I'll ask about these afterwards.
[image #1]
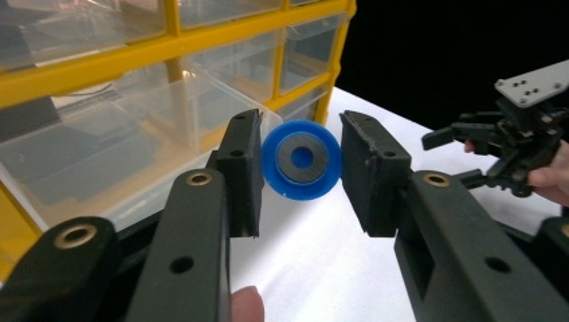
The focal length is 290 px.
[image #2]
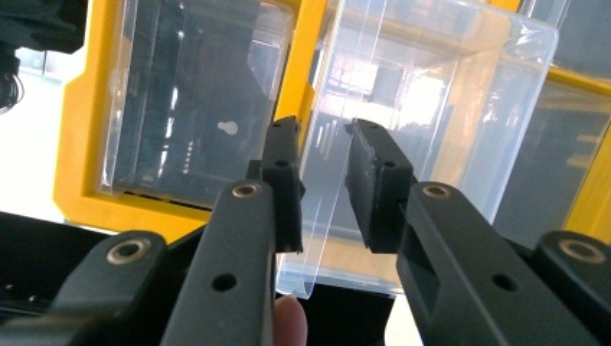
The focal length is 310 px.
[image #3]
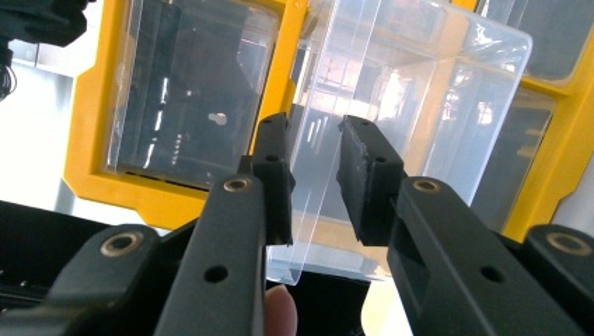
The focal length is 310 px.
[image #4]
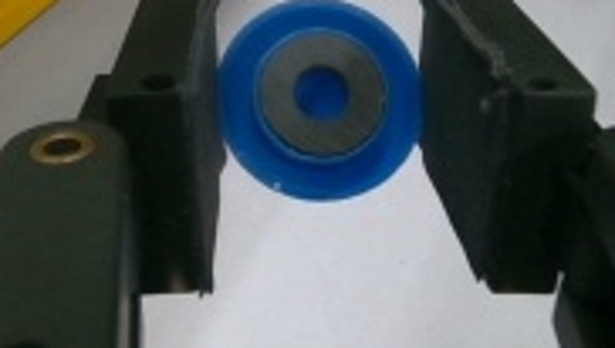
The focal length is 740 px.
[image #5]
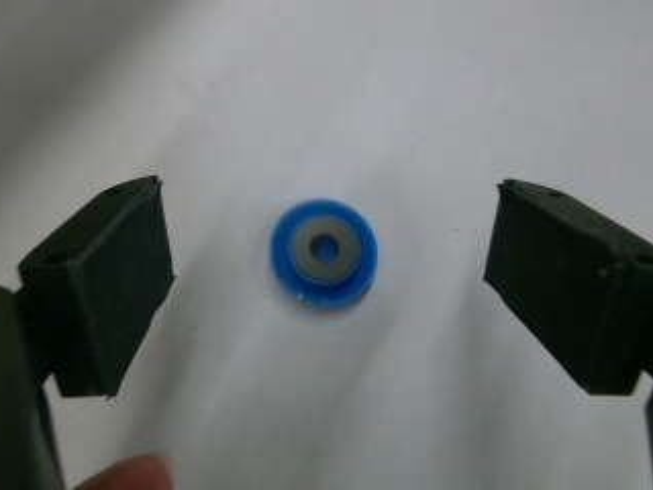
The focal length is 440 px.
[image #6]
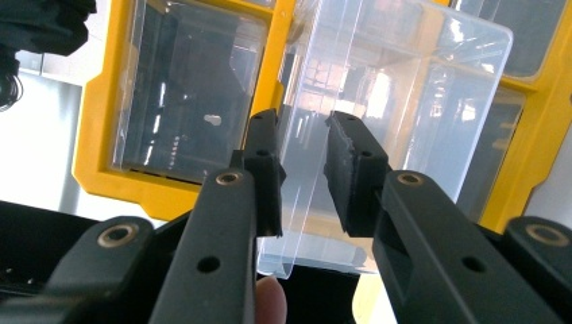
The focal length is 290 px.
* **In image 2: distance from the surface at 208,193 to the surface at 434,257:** 134 mm
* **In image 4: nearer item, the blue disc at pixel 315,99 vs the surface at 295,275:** the blue disc at pixel 315,99
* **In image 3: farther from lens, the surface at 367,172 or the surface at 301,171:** the surface at 301,171
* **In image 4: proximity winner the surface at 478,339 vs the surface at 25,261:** the surface at 25,261
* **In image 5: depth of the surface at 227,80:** 139 mm
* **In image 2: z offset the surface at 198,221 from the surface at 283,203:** 76 mm
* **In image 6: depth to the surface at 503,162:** 214 mm
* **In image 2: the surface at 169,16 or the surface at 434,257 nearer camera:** the surface at 434,257
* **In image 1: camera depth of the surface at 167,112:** 219 mm
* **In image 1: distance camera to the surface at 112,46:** 166 mm
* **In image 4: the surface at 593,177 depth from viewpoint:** 81 mm
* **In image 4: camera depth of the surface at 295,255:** 271 mm
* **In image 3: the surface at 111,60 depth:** 161 mm
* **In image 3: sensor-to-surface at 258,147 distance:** 95 mm
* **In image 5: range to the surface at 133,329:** 86 mm
